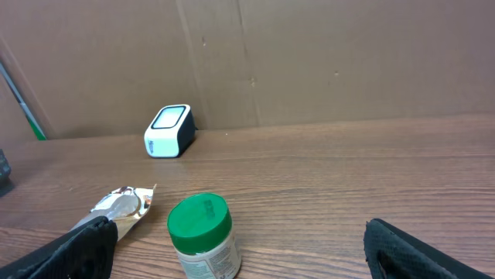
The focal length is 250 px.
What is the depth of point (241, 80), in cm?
62.0
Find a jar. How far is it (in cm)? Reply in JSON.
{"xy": [202, 232], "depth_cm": 24.0}
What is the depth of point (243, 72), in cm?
61.0
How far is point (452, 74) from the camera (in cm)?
50.3
